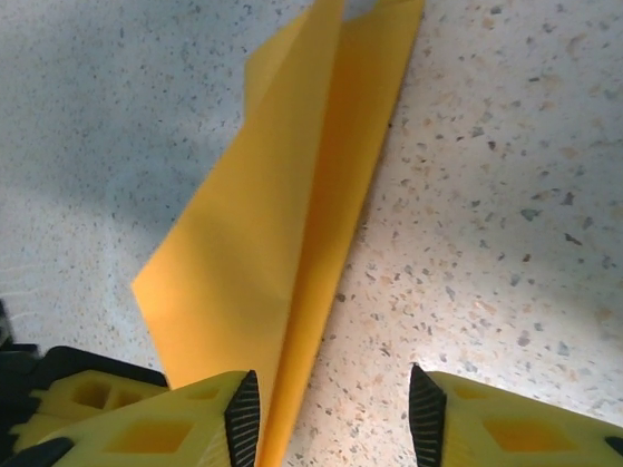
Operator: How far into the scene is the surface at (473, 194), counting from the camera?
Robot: 122 millimeters.
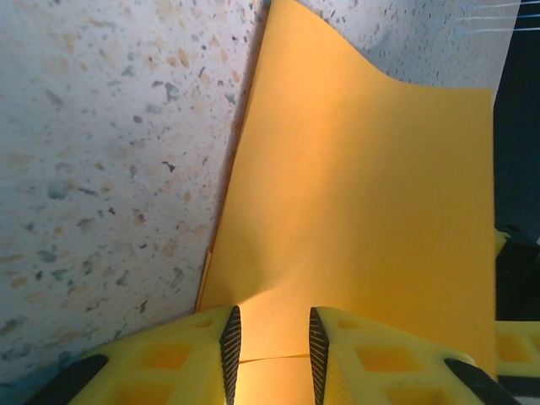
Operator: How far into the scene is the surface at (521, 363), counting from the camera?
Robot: 89 millimeters.
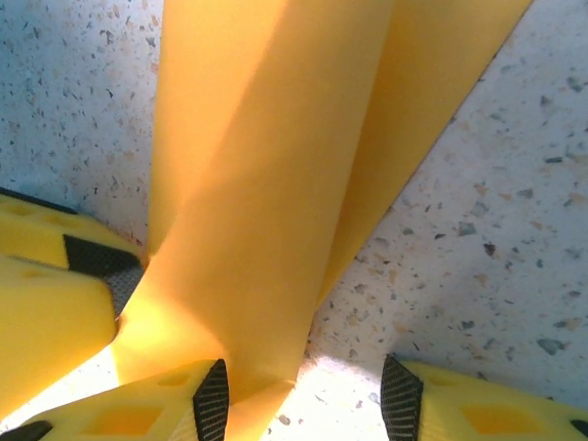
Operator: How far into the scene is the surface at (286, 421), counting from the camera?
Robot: 110 millimeters.
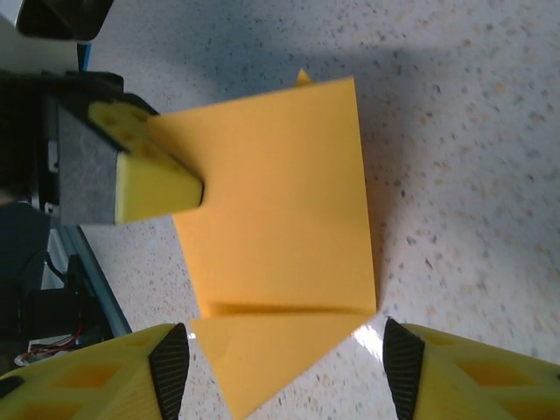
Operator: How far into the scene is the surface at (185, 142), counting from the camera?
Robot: 158 millimeters.
